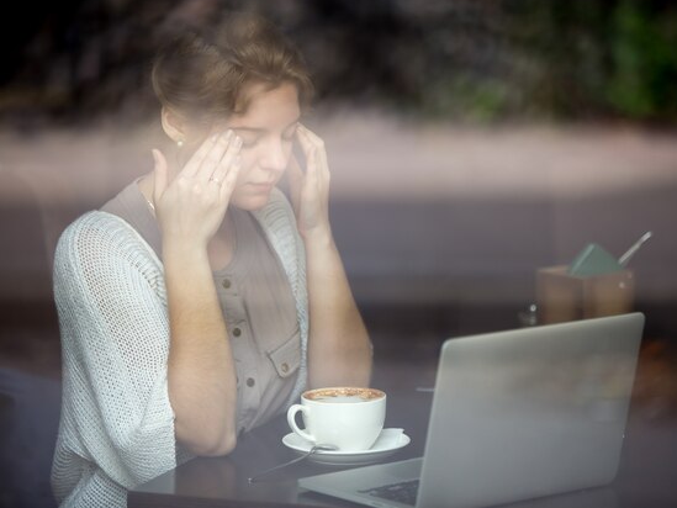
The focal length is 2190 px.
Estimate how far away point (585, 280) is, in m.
3.39
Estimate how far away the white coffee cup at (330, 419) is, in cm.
271.4
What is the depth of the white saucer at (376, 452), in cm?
273.2
